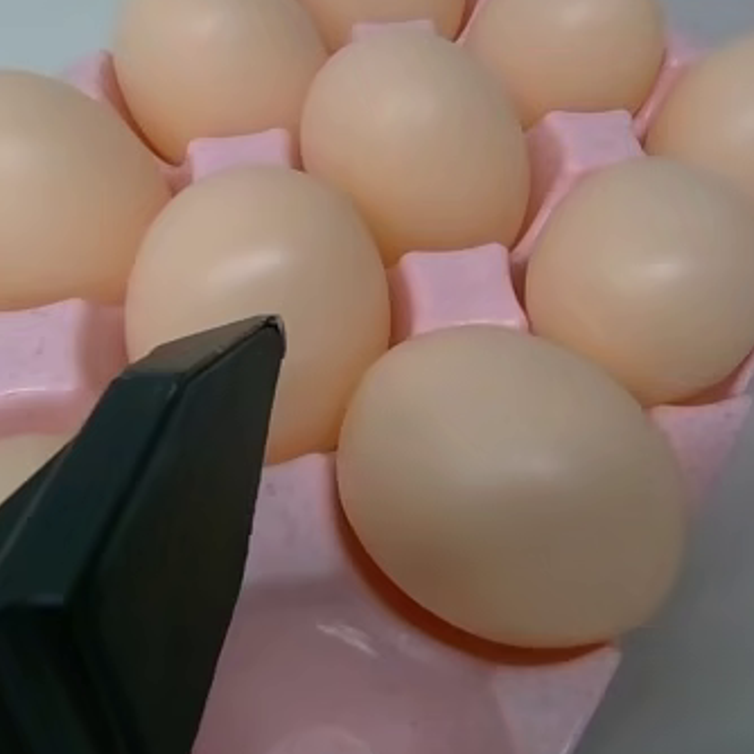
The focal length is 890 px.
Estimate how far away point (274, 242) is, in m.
0.119
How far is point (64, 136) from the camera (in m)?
0.135
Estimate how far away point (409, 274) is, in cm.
13.7
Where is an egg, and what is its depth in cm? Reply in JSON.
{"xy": [509, 486], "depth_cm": 10.3}
